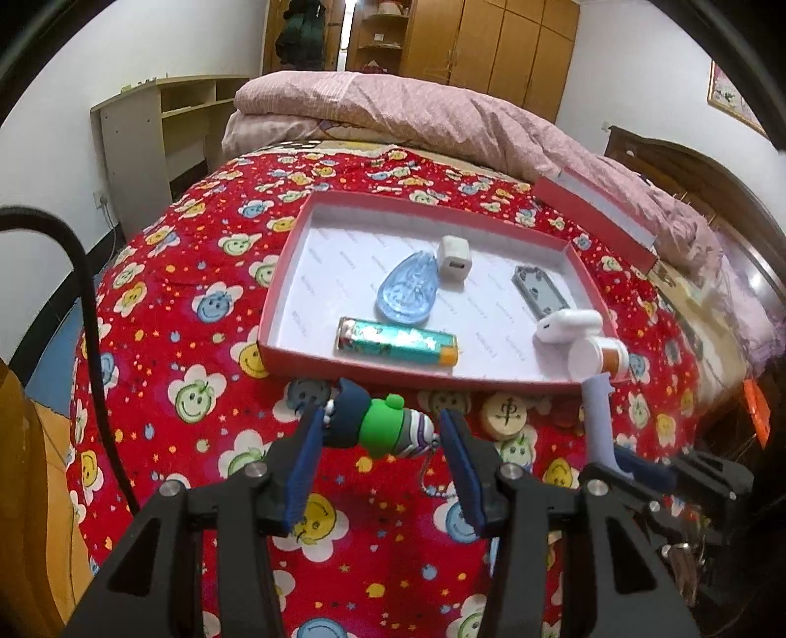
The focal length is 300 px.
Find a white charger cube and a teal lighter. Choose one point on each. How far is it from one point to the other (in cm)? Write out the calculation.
White charger cube: pixel (454, 255), depth ≈ 23.1 cm
Teal lighter: pixel (398, 342), depth ≈ 19.1 cm
Difference across the image ≈ 8.4 cm
Depth difference = 23.1 − 19.1 = 4.0 cm
Straight-line distance = √(difference across the image² + depth difference²) = √(8.4² + 4.0²) = 9.3 cm
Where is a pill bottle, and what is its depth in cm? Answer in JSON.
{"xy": [597, 356], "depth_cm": 18.0}
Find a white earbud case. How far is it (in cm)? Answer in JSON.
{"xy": [567, 327], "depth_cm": 19.4}
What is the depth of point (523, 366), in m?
0.21
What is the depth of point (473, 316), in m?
0.23
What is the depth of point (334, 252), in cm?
24.7
